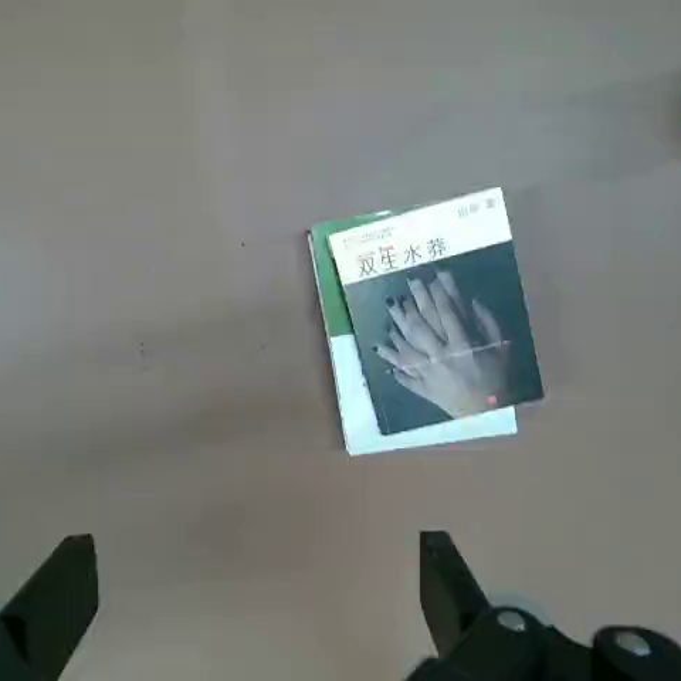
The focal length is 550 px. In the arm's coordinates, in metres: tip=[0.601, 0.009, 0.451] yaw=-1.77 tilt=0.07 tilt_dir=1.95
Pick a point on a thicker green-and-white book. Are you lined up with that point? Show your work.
Thicker green-and-white book: at (338, 342)
Going straight down, the gripper lands at: (310, 330)
Error right in the picture ~ 0.029 m
Error up in the picture ~ -0.007 m
Picture right, in the arm's axes = (cos(yaw), sin(yaw)) = (cos(-1.77), sin(-1.77)) = (-0.198, -0.980)
Picture up, in the arm's axes = (-sin(yaw), cos(yaw)) = (0.980, -0.198)
Move = error right * picture right + error up * picture up = 0.029 * (-0.198, -0.980) + (-0.007) * (0.980, -0.198) = (-0.013, -0.027) m
Target = tip + move = (0.601, 0.009) + (-0.013, -0.027) = (0.588, -0.018) m
Length of the move = sqrt((-0.013)**2 + (-0.027)**2) = 0.030 m
Lined up (within 0.02 m)? 0.030 >= 0.02, so no
